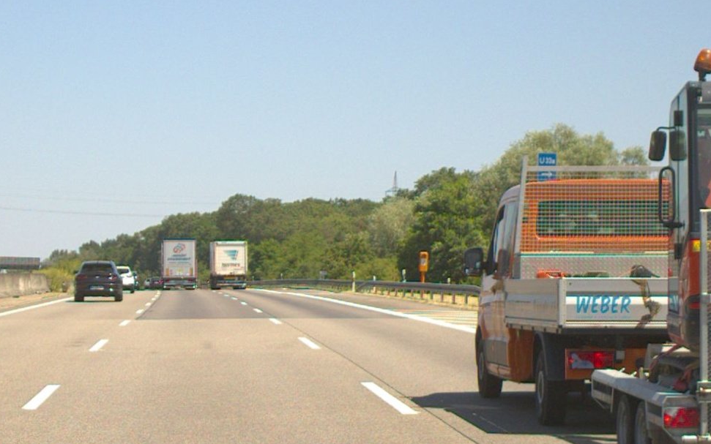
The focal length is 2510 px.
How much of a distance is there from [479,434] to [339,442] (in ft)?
4.88

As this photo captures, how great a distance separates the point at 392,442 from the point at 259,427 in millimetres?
1974

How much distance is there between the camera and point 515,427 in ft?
74.0

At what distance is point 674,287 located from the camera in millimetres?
20162

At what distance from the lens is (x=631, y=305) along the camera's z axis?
2012 centimetres

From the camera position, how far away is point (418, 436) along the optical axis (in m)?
21.1

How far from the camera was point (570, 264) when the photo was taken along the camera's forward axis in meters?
23.0

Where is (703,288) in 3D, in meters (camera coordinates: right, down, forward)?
(2.76, 0.53, 20.11)

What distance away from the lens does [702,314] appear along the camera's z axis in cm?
2014

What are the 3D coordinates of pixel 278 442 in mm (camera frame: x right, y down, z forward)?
(-617, 1765, 20099)

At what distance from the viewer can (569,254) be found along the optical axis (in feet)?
75.5

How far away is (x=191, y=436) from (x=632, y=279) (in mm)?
3927

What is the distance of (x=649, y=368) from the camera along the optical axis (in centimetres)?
2025

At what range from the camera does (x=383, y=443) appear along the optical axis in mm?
20157

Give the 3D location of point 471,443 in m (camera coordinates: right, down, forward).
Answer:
(0.93, 1.77, 20.17)
